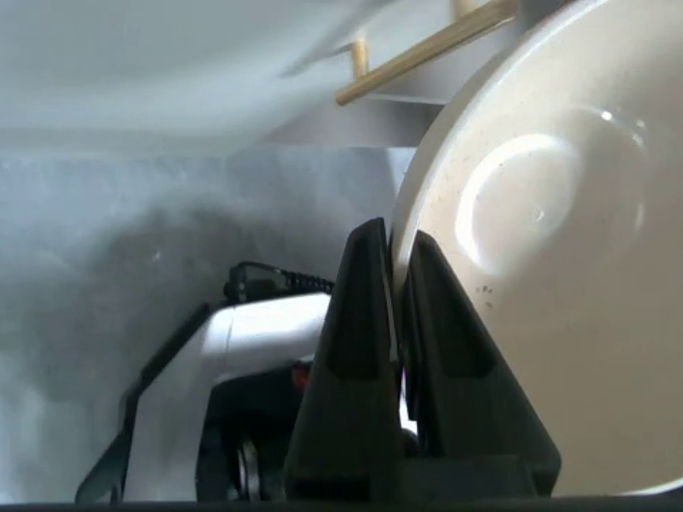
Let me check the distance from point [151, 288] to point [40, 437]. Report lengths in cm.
28.5 centimetres
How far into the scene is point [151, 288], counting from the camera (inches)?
31.5 inches
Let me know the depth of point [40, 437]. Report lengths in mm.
740 millimetres
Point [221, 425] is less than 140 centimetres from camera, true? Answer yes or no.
Yes
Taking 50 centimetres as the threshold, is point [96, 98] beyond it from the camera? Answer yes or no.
No
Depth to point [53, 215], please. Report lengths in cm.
72.8 centimetres
